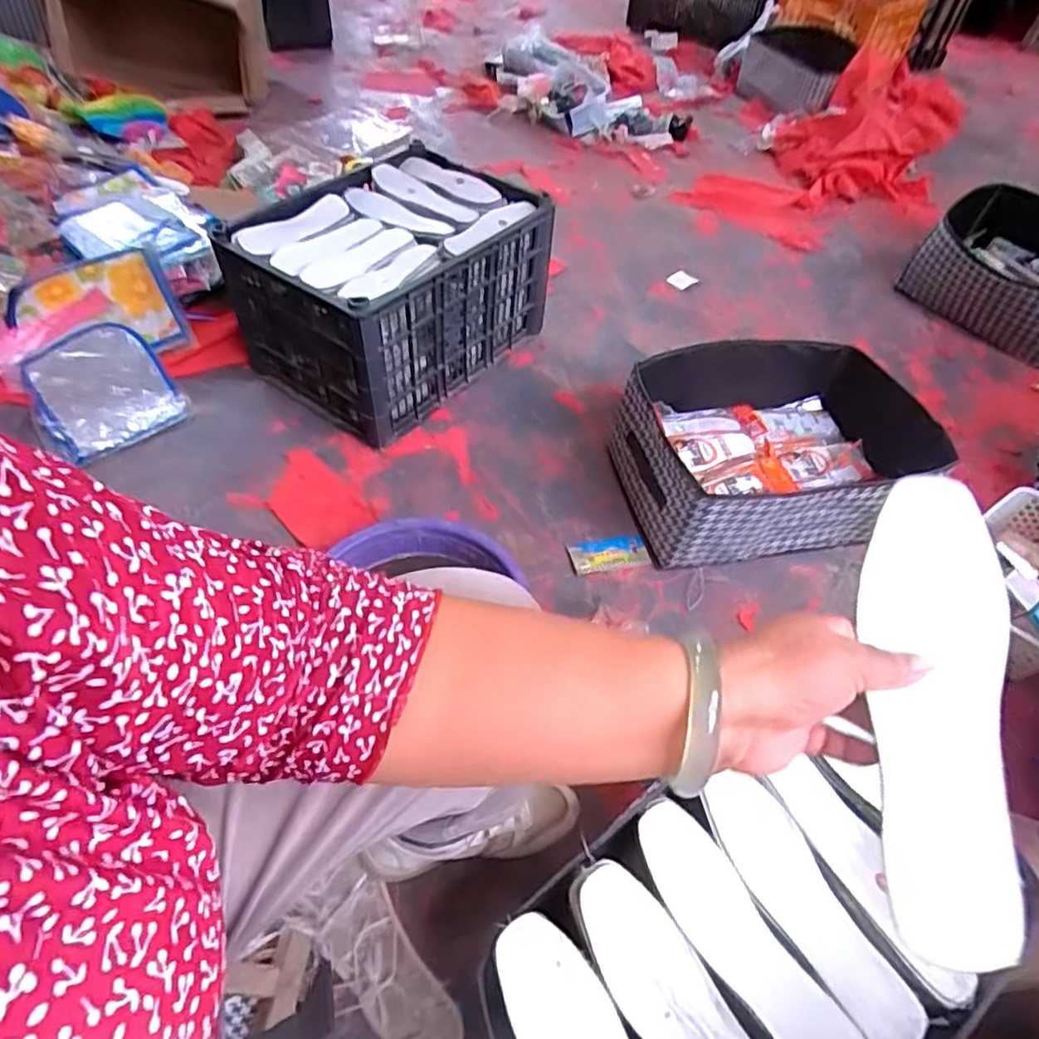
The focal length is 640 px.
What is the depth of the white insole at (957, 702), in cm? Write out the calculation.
Edge pixels: (928, 474), (950, 971)
True size ≈ 25.1 cm
Apparent size = sqrt((950 - 928)^2 + (971 - 474)^2) = 497 px
Distance from the camera = focal length * true size / apparent size = 640 * 25.1 / 497 = 32.3 cm
